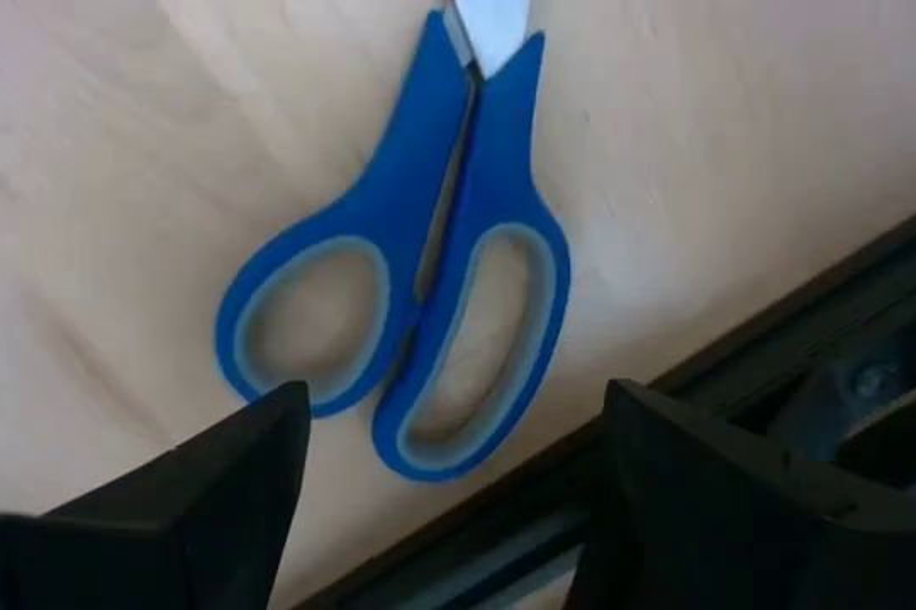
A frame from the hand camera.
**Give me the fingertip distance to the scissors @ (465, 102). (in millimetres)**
62 mm.

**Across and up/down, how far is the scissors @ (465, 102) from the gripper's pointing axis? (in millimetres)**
Right 3 mm and up 56 mm.

